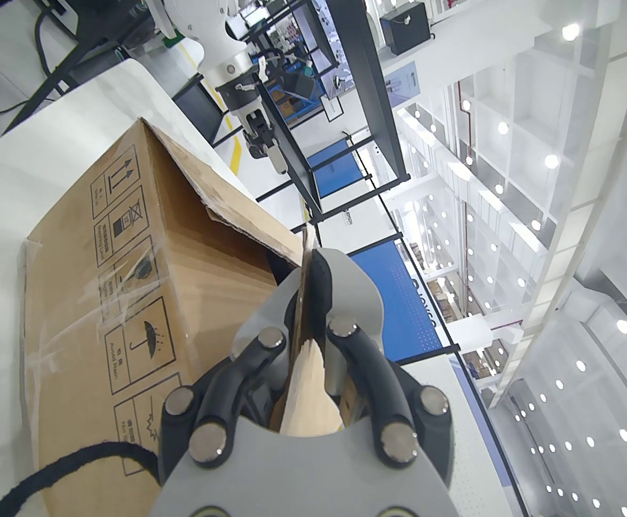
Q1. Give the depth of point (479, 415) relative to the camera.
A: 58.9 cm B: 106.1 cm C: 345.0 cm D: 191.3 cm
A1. D

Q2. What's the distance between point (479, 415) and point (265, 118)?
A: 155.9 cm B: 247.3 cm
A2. B

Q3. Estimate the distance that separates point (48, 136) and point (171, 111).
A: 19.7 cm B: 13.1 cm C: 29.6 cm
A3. C

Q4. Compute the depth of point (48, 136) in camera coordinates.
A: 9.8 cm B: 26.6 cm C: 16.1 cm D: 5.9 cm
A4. B

